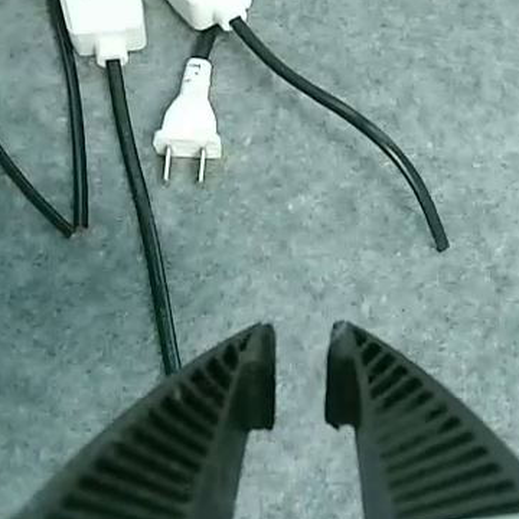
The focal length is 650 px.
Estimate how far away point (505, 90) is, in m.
0.278
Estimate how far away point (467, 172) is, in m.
0.261
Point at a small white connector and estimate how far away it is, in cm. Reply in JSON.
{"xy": [186, 134], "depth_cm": 23.3}
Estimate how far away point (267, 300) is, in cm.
22.9
